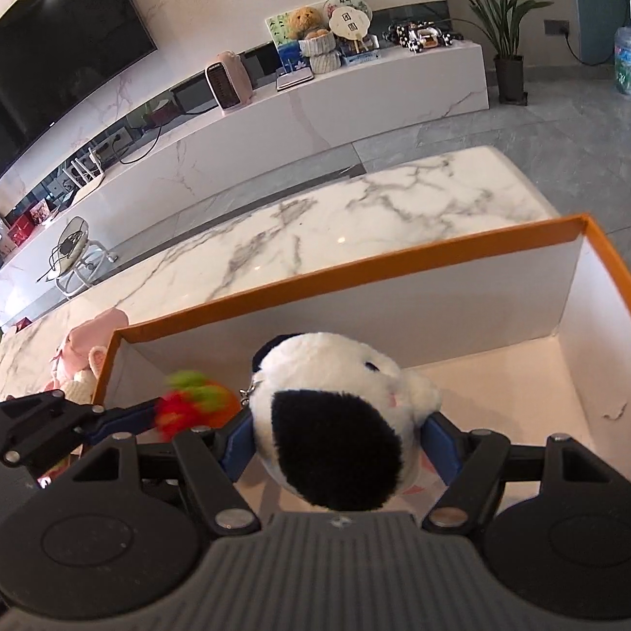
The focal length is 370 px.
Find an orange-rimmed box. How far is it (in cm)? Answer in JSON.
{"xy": [536, 334], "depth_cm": 23.4}
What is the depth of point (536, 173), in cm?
95.9
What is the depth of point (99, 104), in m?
1.13
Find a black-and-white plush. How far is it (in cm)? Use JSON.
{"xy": [339, 415], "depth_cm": 10.5}
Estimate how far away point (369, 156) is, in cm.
122.9
